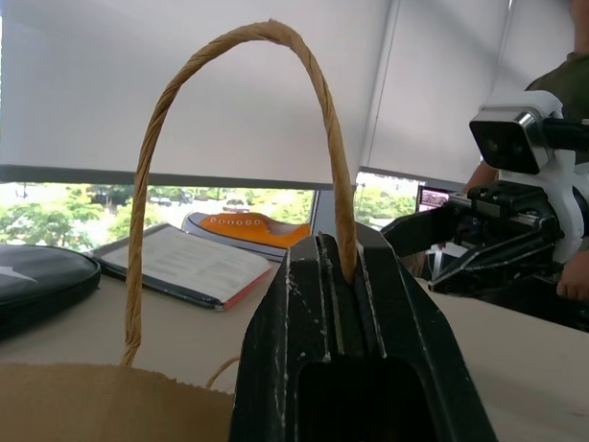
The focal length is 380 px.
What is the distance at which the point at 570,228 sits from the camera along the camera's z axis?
0.223 m

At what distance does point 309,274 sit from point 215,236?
0.729 metres

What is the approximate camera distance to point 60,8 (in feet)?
1.880

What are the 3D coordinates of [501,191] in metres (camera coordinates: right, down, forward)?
(0.134, -0.019, 0.244)

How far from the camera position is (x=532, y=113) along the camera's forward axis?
8.63 inches

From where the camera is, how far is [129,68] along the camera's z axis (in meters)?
0.676

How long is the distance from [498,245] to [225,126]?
2.468ft

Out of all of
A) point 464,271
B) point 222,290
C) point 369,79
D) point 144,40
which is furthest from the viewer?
point 369,79

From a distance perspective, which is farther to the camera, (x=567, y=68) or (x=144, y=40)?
(x=567, y=68)

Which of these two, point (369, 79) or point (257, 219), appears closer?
point (257, 219)

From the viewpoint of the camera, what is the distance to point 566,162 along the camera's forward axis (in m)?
0.233

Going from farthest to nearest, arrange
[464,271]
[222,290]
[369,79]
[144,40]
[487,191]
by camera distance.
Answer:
[369,79] → [144,40] → [222,290] → [487,191] → [464,271]

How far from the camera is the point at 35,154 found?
590mm

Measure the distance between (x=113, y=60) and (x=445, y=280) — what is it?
2.226ft

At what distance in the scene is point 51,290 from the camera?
40.7 cm

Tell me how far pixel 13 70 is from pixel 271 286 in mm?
662

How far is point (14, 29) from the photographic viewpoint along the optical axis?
534 millimetres

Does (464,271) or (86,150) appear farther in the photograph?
(86,150)

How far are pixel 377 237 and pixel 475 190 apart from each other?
8.13 inches

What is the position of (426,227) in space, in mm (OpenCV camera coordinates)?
(88, 4, 253)

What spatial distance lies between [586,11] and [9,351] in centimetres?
129.9

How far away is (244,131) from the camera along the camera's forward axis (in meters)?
0.914

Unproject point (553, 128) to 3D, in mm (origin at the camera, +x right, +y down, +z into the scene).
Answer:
(153, -54, 219)
